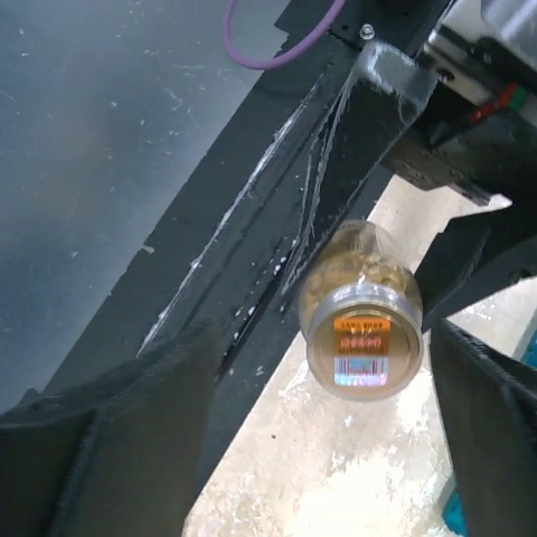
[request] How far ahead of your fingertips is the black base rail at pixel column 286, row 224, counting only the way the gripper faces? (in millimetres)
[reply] 191 millimetres
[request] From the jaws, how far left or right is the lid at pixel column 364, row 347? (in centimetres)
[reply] right by 1.3 centimetres
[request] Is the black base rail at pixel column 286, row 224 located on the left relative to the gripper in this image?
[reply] yes
